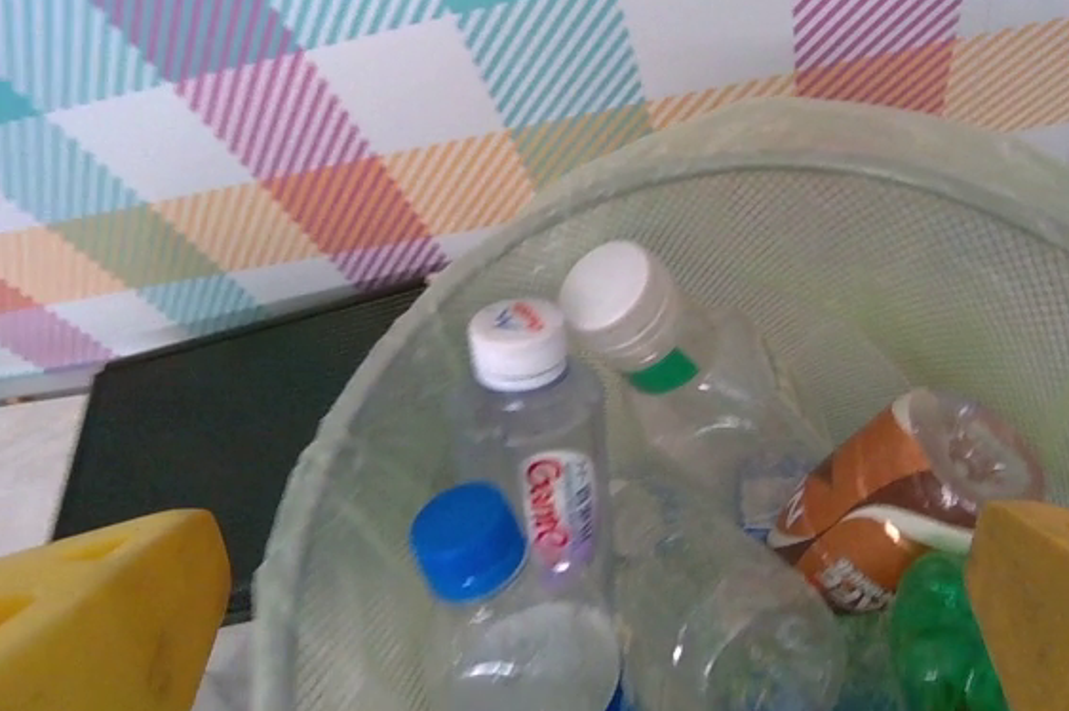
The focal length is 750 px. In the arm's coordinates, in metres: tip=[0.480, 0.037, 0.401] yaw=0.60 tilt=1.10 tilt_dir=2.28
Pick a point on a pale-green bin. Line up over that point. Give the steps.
Pale-green bin: pixel (1047, 265)
Spot straight below the gripper: (719, 706)
Gap right in the picture ≈ 0.112 m
Gap up in the picture ≈ 0.102 m
Picture right, in the arm's axes = (cos(yaw), sin(yaw)) = (cos(0.60), sin(0.60)) = (0.825, 0.565)
Picture up, in the arm's axes = (-sin(yaw), cos(yaw)) = (-0.565, 0.825)
Move = gap right × picture right + gap up × picture up = 0.112 × (0.825, 0.565) + 0.102 × (-0.565, 0.825) = (0.035, 0.147) m
New position = tip + move = (0.480, 0.037) + (0.035, 0.147) = (0.515, 0.184) m
Distance to move = √(0.035² + 0.147²) = 0.151 m
Lined up before moving (within 0.02 m)? 0.151 ≥ 0.02, so no
